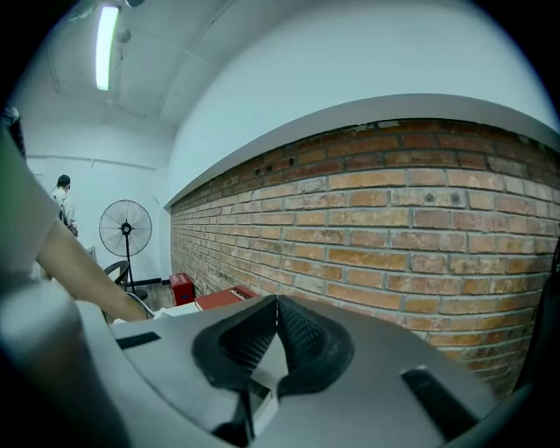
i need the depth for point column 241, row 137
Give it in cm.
47.0cm
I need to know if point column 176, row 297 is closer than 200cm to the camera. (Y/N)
Y
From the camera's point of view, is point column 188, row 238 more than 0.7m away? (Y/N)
Y
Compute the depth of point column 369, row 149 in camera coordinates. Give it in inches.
12.7in
